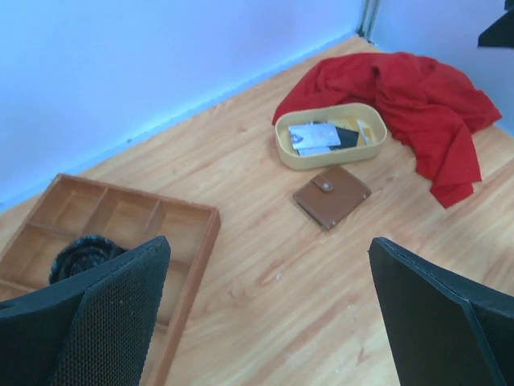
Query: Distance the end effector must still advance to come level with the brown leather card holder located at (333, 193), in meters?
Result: 0.281 m.
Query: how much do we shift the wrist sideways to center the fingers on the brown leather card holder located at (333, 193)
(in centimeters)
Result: Right: 9.7 cm.
